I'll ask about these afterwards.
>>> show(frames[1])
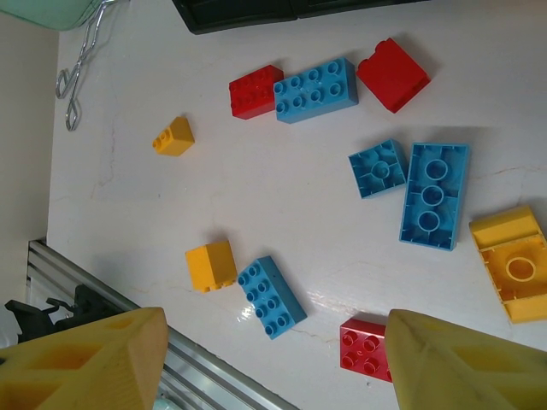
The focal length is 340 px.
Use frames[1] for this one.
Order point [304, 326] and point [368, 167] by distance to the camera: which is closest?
point [368, 167]

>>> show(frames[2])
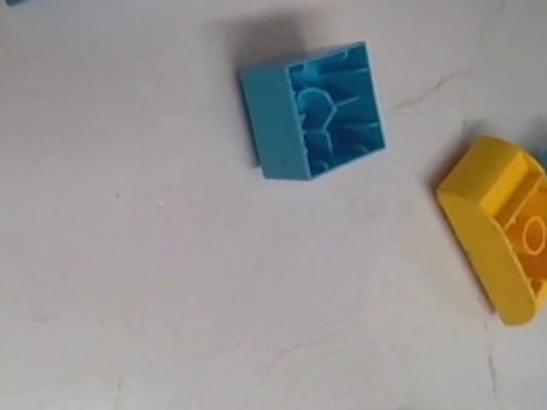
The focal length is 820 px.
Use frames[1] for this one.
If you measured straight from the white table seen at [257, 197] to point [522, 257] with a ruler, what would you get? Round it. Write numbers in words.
eight inches

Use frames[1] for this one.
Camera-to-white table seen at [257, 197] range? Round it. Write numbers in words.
twelve inches

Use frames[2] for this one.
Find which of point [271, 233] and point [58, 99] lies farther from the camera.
point [271, 233]

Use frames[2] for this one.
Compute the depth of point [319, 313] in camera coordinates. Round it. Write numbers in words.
ten inches

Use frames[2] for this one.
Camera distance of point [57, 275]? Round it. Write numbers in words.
eight inches

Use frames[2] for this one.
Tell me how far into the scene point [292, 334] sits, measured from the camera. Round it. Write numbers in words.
ten inches

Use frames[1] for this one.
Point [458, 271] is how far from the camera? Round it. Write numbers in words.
nine inches

